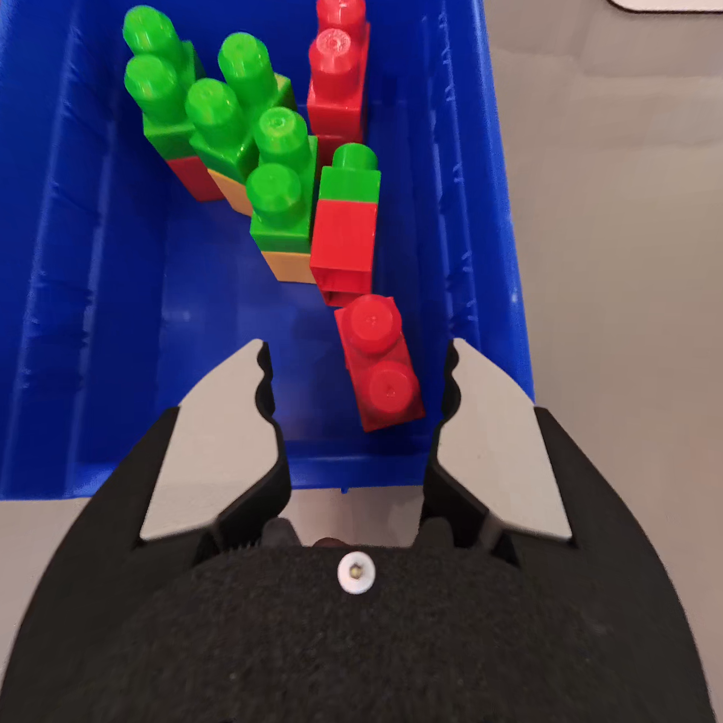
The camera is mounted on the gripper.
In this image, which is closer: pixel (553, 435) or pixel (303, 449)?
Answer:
pixel (553, 435)
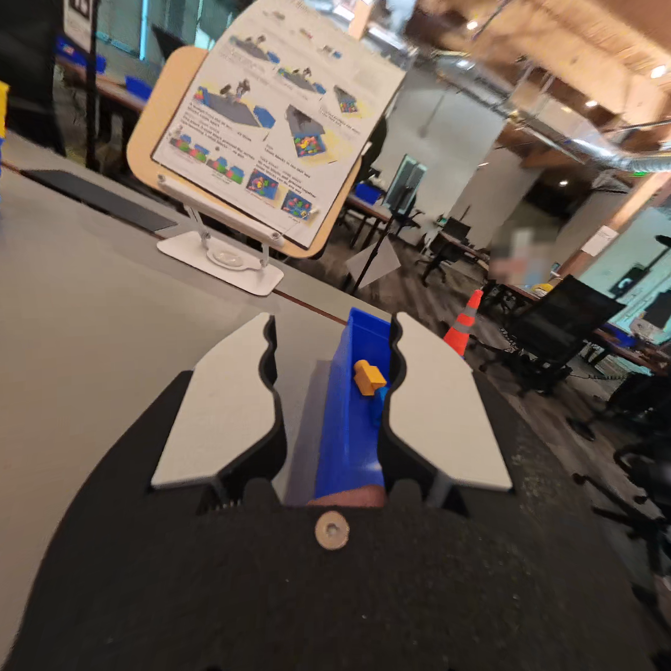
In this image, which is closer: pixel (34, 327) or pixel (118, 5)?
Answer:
pixel (34, 327)
